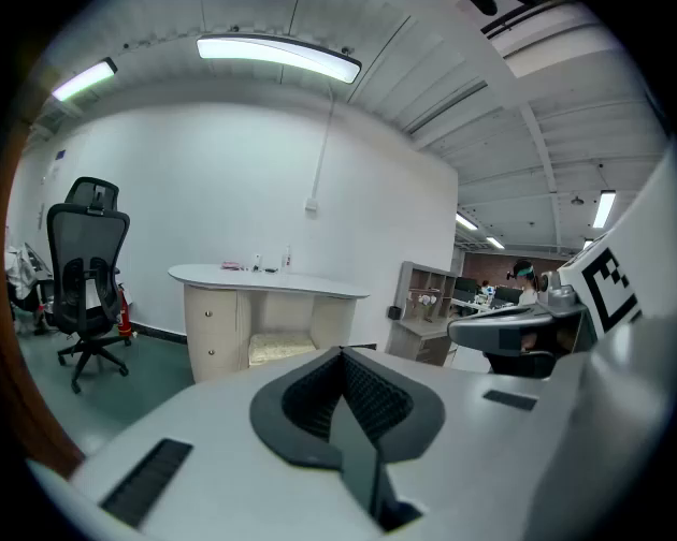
> Is the point at (378, 272) nearer the camera than the point at (291, 283), or is it the reverse?
[A] the point at (378, 272)
[B] the point at (291, 283)
B
> From the camera's point of view, is the point at (320, 196) or the point at (377, 278) farther away?
[A] the point at (320, 196)
[B] the point at (377, 278)
B
> How much distance lies between the point at (291, 283) and the point at (402, 238), point to point?
[A] 1.2 m
[B] 0.8 m
A
> From the camera, how far is the point at (315, 240)?
[A] 1.3 m
[B] 0.6 m
A
> I'm trying to figure out if the point at (402, 238) or the point at (224, 151) is closer to the camera. Which?
[A] the point at (402, 238)
[B] the point at (224, 151)
B
